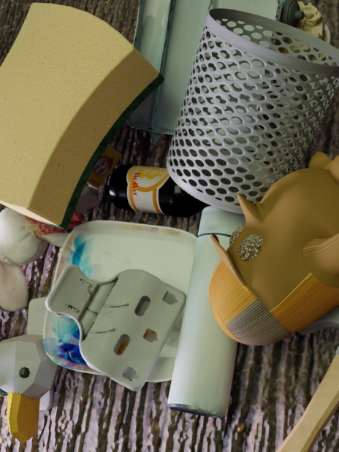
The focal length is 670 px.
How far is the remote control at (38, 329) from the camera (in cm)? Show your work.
Edges: (34, 298), (43, 412)
Physical size across the line of sight ~ 14.8 cm
Apparent size = sqrt((43 - 34)**2 + (412 - 298)**2) = 114 px
Depth = focal length * physical size / apparent size = 670 * 14.8 / 114 = 87.0 cm
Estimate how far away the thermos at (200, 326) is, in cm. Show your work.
Edges: (232, 212), (196, 414)
Physical size across the line of sight ~ 22.9 cm
Apparent size = sqrt((232 - 196)**2 + (414 - 212)**2) = 205 px
Depth = focal length * physical size / apparent size = 670 * 22.9 / 205 = 74.8 cm
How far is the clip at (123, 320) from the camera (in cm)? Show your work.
Edges: (53, 285), (165, 343)
Physical size across the line of sight ~ 14.5 cm
Apparent size = sqrt((165 - 53)**2 + (343 - 285)**2) = 126 px
Depth = focal length * physical size / apparent size = 670 * 14.5 / 126 = 77.1 cm
